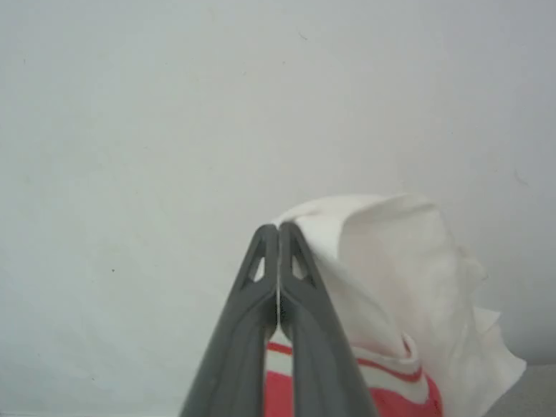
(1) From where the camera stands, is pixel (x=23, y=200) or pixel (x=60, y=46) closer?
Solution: Pixel (x=60, y=46).
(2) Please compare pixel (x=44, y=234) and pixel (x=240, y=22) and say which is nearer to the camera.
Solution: Pixel (x=240, y=22).
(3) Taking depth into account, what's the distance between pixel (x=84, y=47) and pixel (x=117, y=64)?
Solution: 42 millimetres.
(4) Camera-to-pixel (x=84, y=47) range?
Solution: 407 millimetres.
